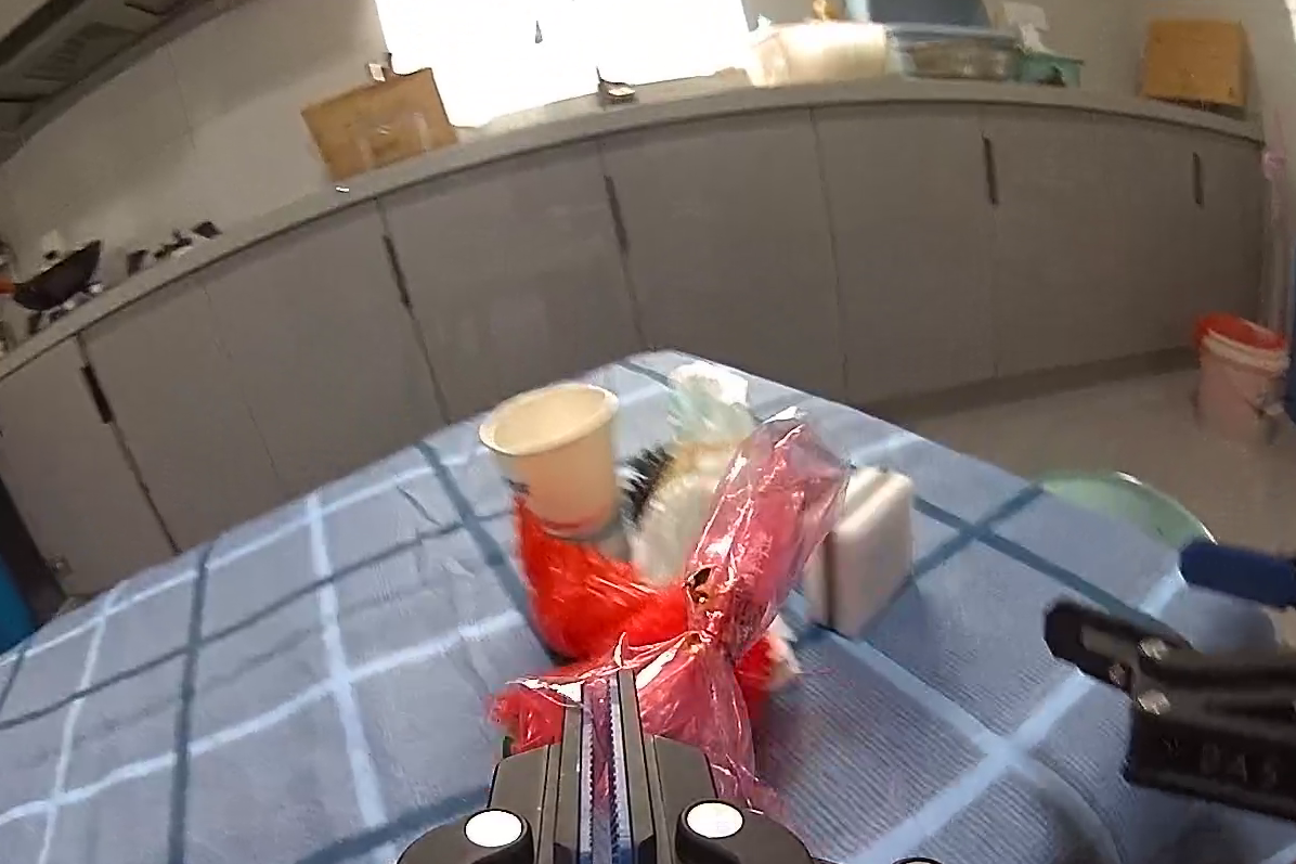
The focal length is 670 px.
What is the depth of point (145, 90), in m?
1.33
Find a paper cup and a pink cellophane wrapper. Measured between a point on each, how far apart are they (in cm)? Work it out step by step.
Paper cup: pixel (556, 479), depth: about 32.5 cm
Pink cellophane wrapper: pixel (779, 499), depth: about 16.9 cm
Offset across the image: about 6.7 cm
Depth offset = 32.5 - 16.9 = 15.6 cm
Total distance = sqrt(offset across the image^2 + depth offset^2) = sqrt(6.7^2 + 15.6^2) = 17.0 cm
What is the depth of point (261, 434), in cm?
135.0
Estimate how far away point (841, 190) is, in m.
1.14
